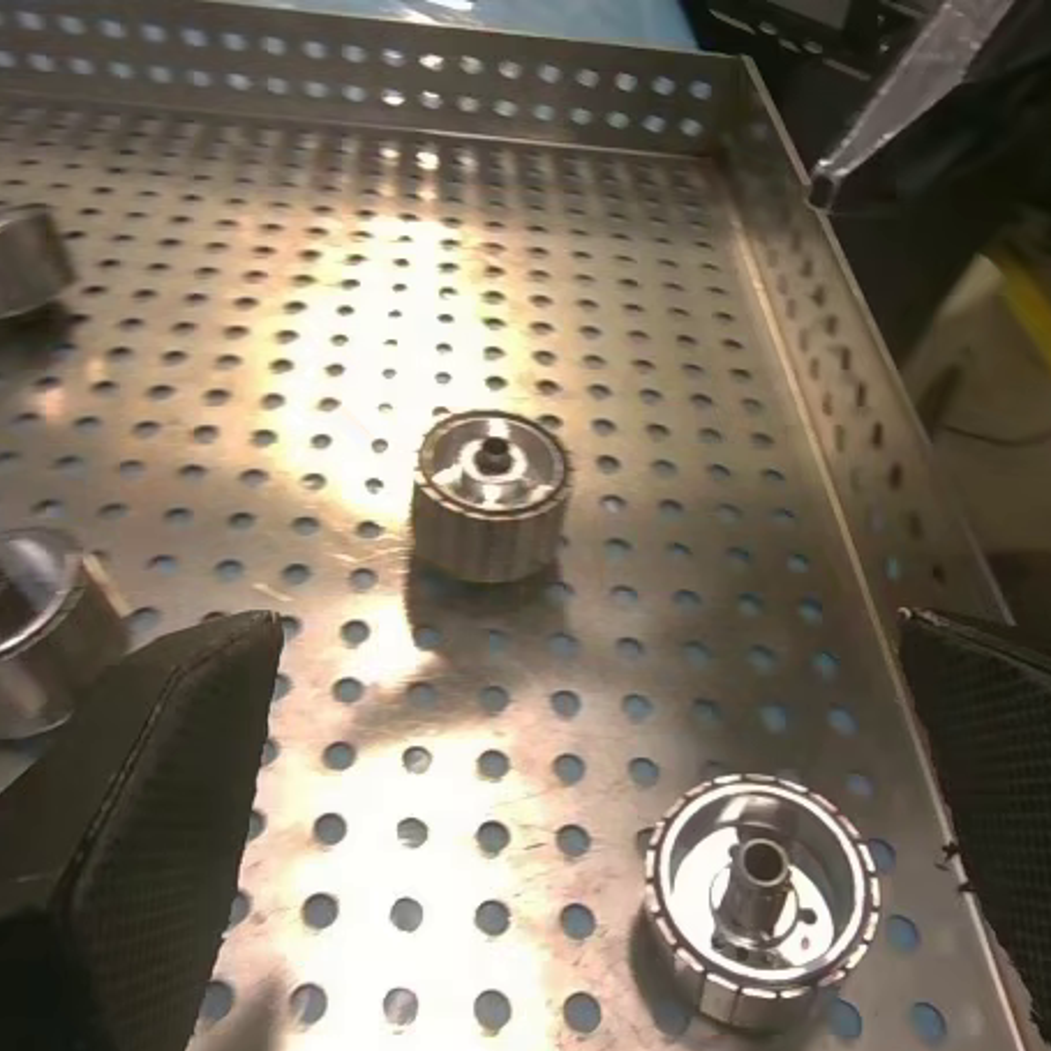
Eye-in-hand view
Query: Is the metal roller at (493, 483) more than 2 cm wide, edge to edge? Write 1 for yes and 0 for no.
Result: 1
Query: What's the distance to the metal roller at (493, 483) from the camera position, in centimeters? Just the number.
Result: 19.3
